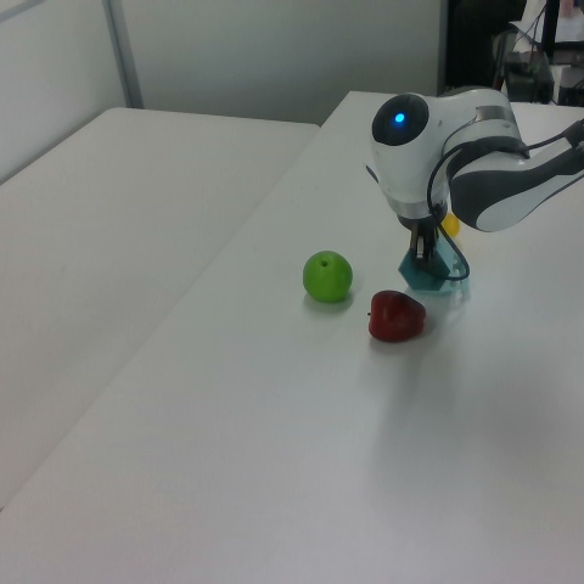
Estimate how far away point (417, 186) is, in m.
0.93
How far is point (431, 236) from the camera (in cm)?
109.9
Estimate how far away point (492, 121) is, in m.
0.87
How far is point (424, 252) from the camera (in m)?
1.09
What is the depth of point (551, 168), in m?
0.82
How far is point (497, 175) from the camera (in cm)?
83.8
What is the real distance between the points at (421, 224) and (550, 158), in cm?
24.7
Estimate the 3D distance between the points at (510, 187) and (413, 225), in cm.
22.6
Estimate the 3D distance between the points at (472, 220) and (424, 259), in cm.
21.1
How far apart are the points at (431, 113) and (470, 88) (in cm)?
8.6
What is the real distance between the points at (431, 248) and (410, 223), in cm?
10.2
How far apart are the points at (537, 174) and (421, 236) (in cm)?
26.3
